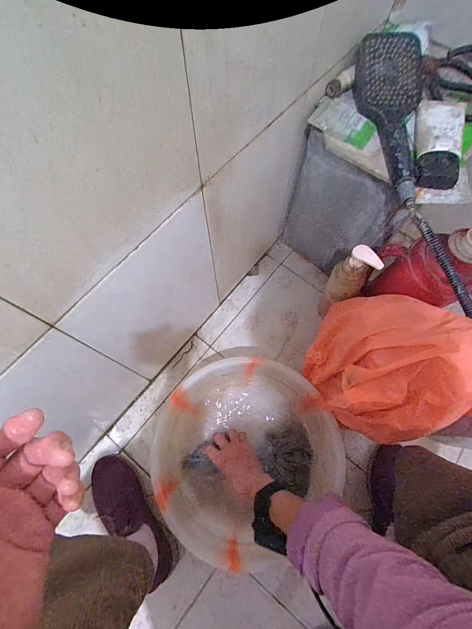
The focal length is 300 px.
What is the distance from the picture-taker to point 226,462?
0.56 m

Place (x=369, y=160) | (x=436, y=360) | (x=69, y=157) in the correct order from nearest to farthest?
1. (x=69, y=157)
2. (x=436, y=360)
3. (x=369, y=160)

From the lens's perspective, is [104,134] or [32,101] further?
[104,134]

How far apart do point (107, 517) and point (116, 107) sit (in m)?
0.64

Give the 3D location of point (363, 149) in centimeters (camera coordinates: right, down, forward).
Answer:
(20.2, -26.1, 47.5)

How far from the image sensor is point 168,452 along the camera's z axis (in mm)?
573

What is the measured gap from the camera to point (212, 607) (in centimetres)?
55.5

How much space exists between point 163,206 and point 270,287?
0.46 meters

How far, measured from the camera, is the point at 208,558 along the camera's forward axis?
20.13 inches

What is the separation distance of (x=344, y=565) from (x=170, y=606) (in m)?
0.42

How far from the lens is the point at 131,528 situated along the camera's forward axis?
0.52m

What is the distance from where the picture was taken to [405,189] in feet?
1.42

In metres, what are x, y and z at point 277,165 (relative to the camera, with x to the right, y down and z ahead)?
(0.076, -0.272, 0.550)

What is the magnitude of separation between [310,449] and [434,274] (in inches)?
15.68

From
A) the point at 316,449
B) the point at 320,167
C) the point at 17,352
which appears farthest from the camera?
the point at 316,449

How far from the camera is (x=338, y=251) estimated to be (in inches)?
27.18

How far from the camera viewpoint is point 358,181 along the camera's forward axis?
1.705ft

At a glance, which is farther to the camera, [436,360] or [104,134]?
[436,360]

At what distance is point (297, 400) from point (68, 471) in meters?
0.51

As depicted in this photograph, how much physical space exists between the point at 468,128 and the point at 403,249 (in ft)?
0.70

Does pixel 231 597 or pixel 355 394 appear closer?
pixel 355 394

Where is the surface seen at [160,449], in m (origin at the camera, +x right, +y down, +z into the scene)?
(-0.139, 0.248, 0.553)

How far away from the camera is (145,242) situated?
1.224ft
